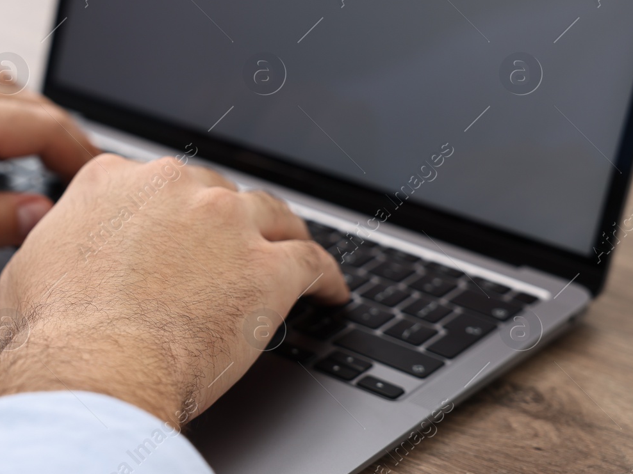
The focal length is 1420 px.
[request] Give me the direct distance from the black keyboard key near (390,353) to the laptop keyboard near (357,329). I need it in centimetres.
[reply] 2.0 centimetres
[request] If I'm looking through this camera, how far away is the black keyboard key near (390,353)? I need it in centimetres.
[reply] 53.5 centimetres
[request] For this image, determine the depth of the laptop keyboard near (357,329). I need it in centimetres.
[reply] 55.1 centimetres
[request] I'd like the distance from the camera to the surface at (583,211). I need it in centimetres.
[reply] 57.8 centimetres
